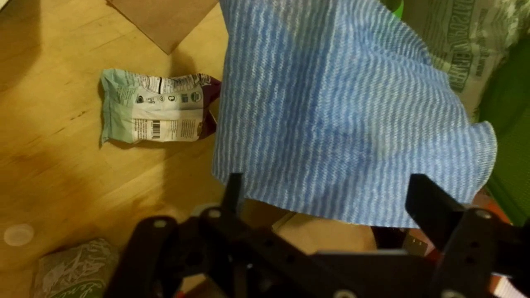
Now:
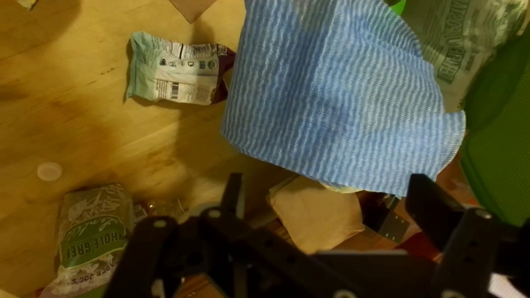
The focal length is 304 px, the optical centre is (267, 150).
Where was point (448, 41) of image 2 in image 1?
[453, 47]
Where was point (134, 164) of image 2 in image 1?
[118, 215]
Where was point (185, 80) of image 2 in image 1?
[167, 116]
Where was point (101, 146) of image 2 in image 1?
[77, 199]
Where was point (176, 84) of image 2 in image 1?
[157, 122]
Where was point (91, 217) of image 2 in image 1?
[70, 285]
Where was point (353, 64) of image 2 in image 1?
[362, 82]
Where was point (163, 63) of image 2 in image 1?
[140, 100]
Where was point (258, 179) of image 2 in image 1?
[257, 213]
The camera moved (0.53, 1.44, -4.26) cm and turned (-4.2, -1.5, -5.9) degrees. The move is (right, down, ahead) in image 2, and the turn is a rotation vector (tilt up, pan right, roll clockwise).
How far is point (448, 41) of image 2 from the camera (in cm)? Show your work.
Match in image 1: (453, 47)
Lens distortion: small
Corrected for the turn = (453, 47) rotated by (4.2, 1.5, 5.9) degrees = (480, 41)
Parallax in x = 480 − 448 = 32 px
Pixels from centre = 480 − 267 = 213 px
Depth = (focal length × move right − pixels from centre × move ahead) ÷ parallax = (304 × 0.53 − 213 × (-4.26)) ÷ 32 = (161.12 − (-907.38)) ÷ 32 = 1068.5 ÷ 32 = 33.4 cm
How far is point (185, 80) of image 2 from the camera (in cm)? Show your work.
Match in image 1: (167, 116)
Lens distortion: small
Corrected for the turn = (167, 116) rotated by (4.2, 1.5, 5.9) degrees = (180, 84)
Parallax in x = 180 − 185 = -5 px, too small to triangulate
Depth ≈ 37.8 cm
